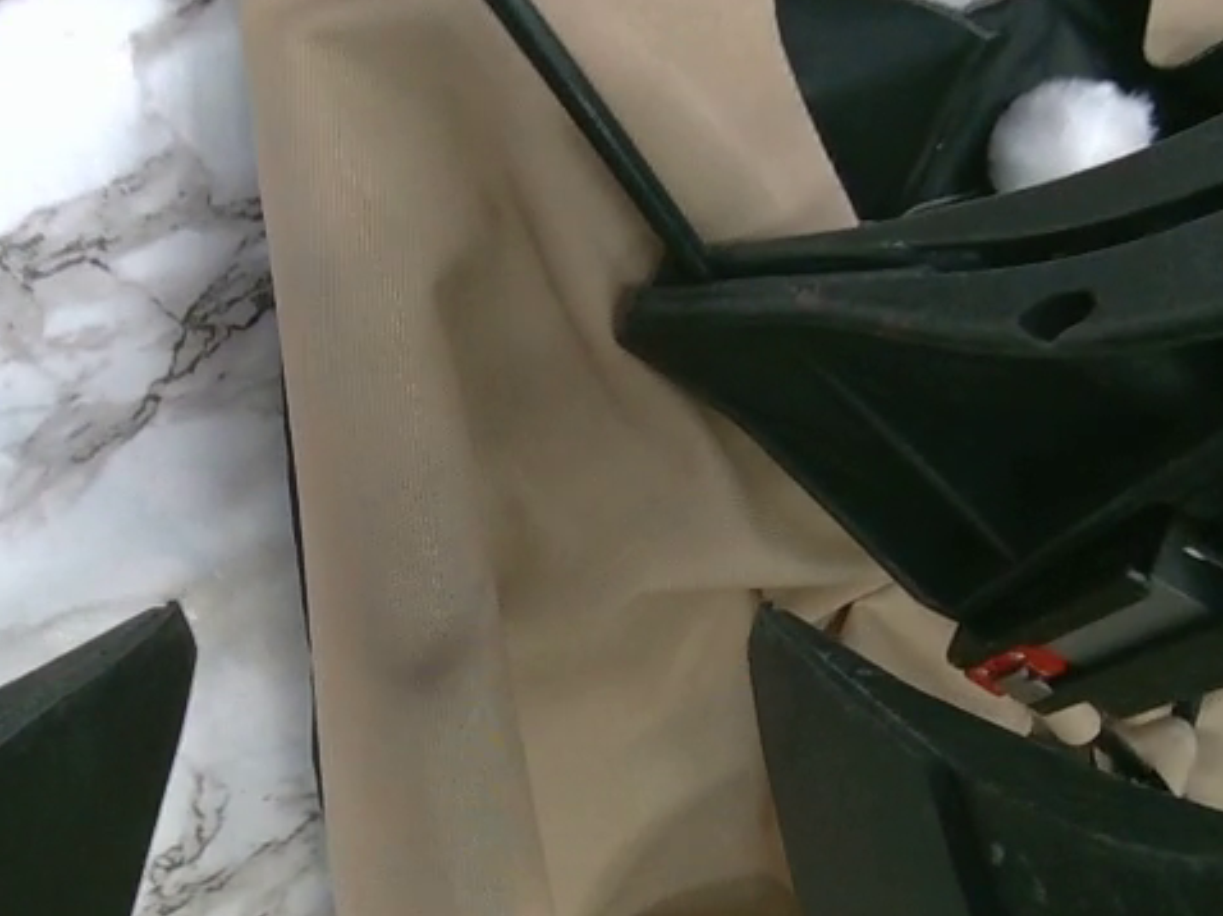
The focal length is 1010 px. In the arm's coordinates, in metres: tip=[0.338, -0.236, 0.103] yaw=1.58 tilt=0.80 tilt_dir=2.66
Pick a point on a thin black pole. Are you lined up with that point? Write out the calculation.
Thin black pole: at (541, 42)
Going straight down, the gripper lands at: (412, 595)
Error right in the image ≈ 0.019 m
Error up in the image ≈ 0.088 m
Image right, in the arm's axes = (cos(yaw), sin(yaw)) = (cos(1.58), sin(1.58)) = (-0.009, 1.000)
Image up, in the arm's axes = (-sin(yaw), cos(yaw)) = (-1.000, -0.009)
Move = error right × image right + error up × image up = 0.019 × (-0.009, 1.000) + 0.088 × (-1.000, -0.009) = (-0.088, 0.018) m
Target = tip + move = (0.338, -0.236) + (-0.088, 0.018) = (0.250, -0.218) m
Distance to move = √((-0.088)² + 0.018²) = 0.090 m
Lined up (within 0.02 m)? 0.090 ≥ 0.02, so no
